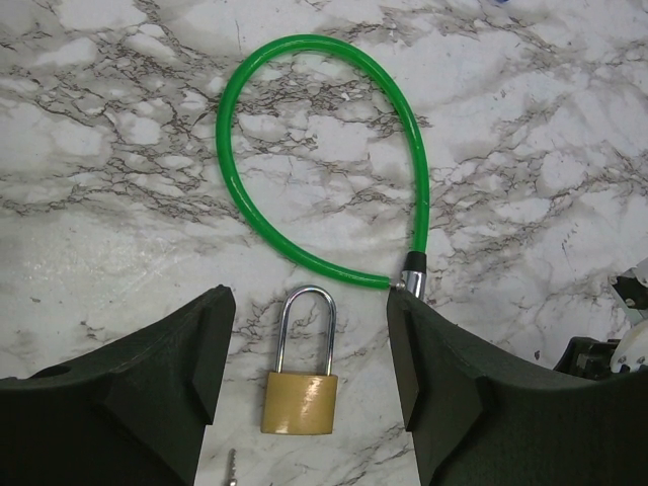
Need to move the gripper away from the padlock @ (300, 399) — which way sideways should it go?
Right
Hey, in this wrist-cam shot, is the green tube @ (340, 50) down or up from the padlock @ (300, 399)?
Up
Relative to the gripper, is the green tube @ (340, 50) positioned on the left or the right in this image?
Right
